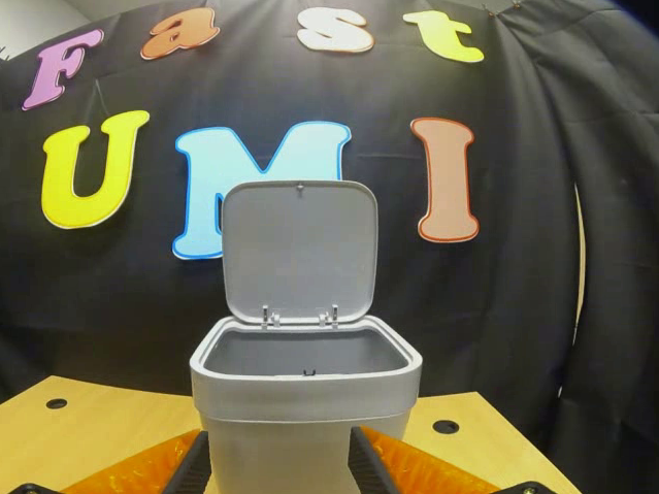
Camera-to-surface at [353, 261] range?
Answer:
About 409mm.
Please determine whether the surface at [532, 304] is closer to the camera than the surface at [305, 441].
Answer:
No.
For this photo, is the surface at [158, 239] or the surface at [349, 408] closer to the camera?
Answer:
The surface at [349, 408].
Say the depth of the surface at [175, 124].
Answer:
About 598mm.
how far the surface at [175, 124] from the surface at [305, 441]
Answer:
About 680mm.
